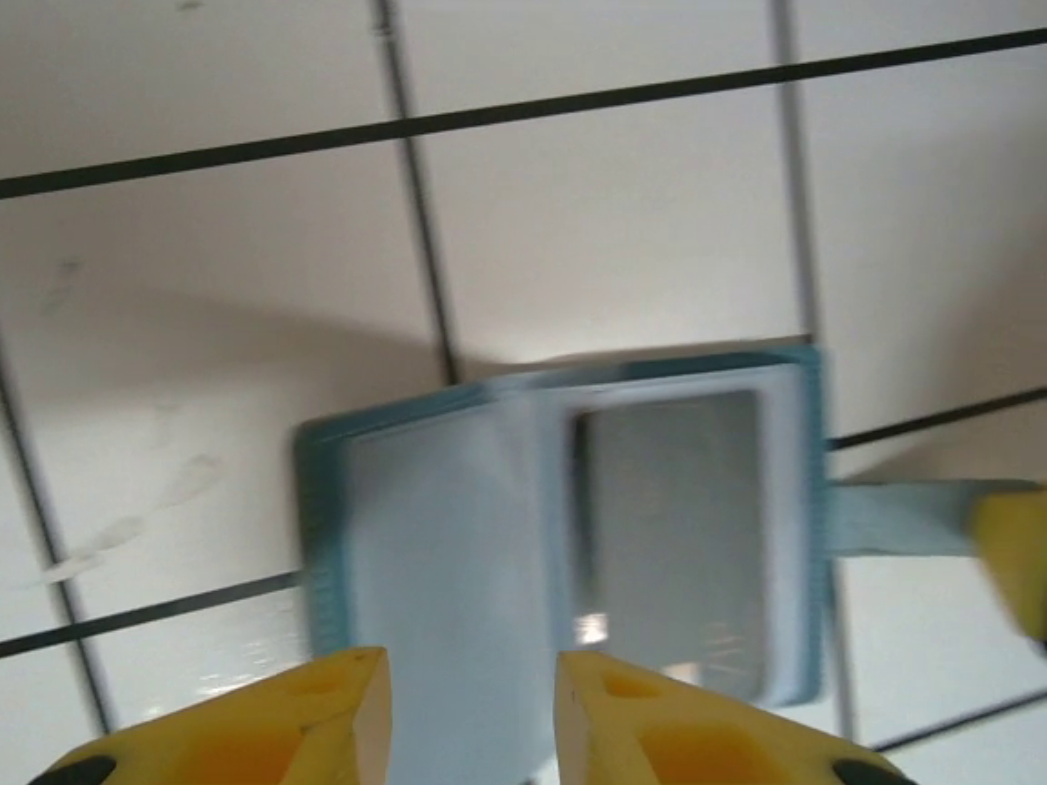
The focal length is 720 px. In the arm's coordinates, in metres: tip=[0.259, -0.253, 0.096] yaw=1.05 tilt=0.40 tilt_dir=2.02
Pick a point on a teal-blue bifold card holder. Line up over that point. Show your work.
Teal-blue bifold card holder: at (431, 547)
Going straight down, the gripper lands at: (398, 535)
Error right in the picture ≈ 0.007 m
Error up in the picture ≈ -0.004 m
Picture right, in the arm's axes = (cos(yaw), sin(yaw)) = (cos(1.05), sin(1.05)) = (0.498, 0.867)
Picture up, in the arm's axes = (-sin(yaw), cos(yaw)) = (-0.867, 0.498)
Move = error right × picture right + error up × picture up = 0.007 × (0.498, 0.867) + (-0.004) × (-0.867, 0.498) = (0.007, 0.004) m
New position = tip + move = (0.259, -0.253) + (0.007, 0.004) = (0.266, -0.249) m
Distance to move = √(0.007² + 0.004²) = 0.008 m
Lined up to begin with (within 0.02 m)? 0.008 < 0.02, so yes
